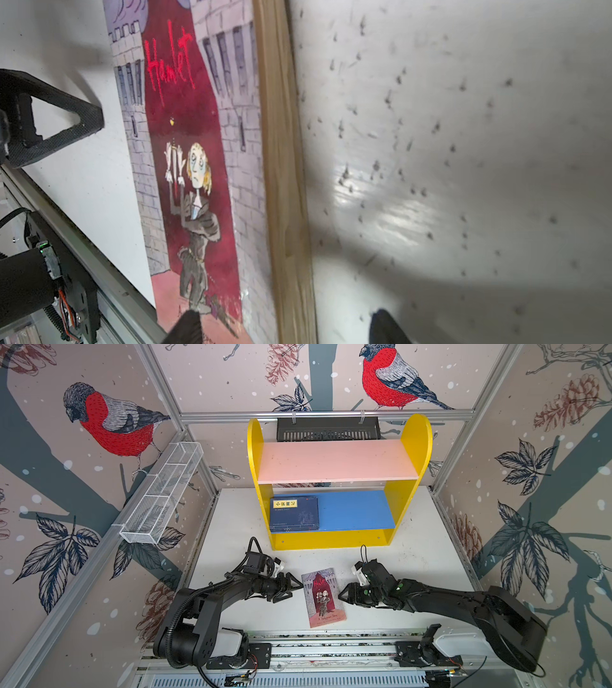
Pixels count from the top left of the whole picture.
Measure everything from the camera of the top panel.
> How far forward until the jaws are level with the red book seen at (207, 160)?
5.4 cm forward.
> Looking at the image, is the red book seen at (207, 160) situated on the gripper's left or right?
Easy: left.
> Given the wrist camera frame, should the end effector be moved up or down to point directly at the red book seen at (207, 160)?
Up, toward the red book seen at (207, 160).
